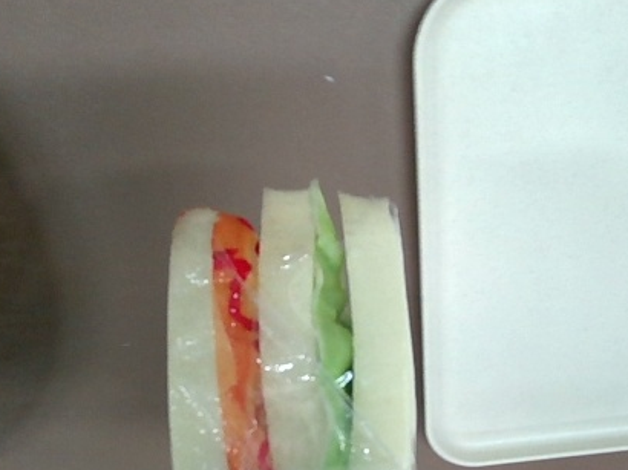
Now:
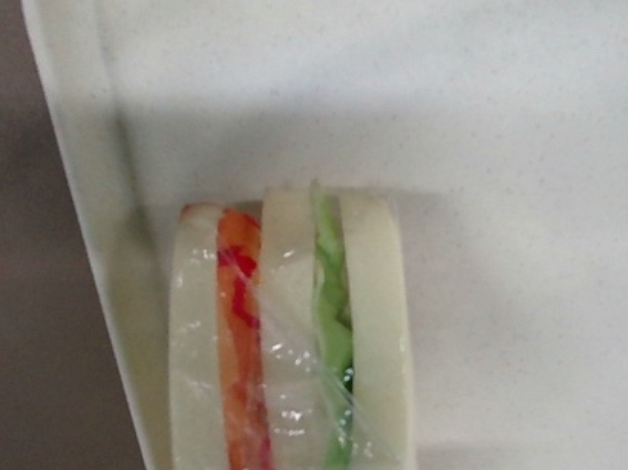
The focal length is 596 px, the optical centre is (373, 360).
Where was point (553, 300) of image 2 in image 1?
out of view
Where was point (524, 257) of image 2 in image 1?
[625, 172]
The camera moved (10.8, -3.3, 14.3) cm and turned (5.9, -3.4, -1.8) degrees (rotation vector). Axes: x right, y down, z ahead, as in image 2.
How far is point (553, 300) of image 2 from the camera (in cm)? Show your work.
Match in image 1: out of view, so can't triangulate
Depth ≈ 16.0 cm
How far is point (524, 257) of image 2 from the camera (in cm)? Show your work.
Match in image 1: (625, 172)
Lens distortion: small
Corrected for the turn = (625, 172) rotated by (-5.9, 3.4, 1.8) degrees = (665, 242)
Shift in x = 665 - 524 = 141 px
Pixels from centre = 665 - 373 = 292 px
Depth = (focal length × move right - pixels from centre × move ahead) / shift = (596 × 10.8 - 292 × 14.3) / 141 = (6436.8 - 4175.6) / 141 = 2261.2 / 141 = 16.0 cm
